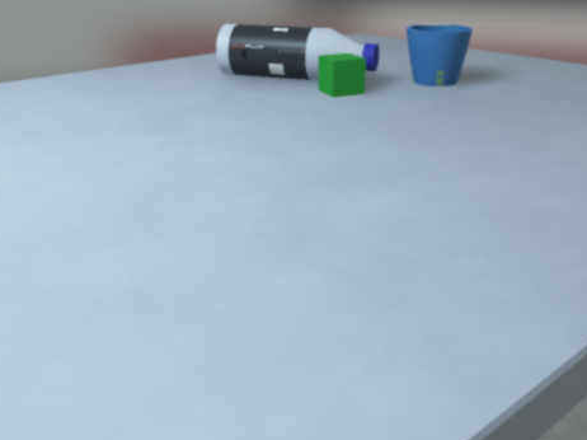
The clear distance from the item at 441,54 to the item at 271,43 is 32 millimeters.
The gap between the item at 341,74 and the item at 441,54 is 70 millimeters.
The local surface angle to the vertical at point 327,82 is 0 deg.
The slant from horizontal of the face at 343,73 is 90 deg.
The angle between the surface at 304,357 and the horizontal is 0 deg.
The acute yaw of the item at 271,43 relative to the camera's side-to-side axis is 20 deg.
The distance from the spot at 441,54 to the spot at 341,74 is 119 millimeters.
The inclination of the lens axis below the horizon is 23 deg.
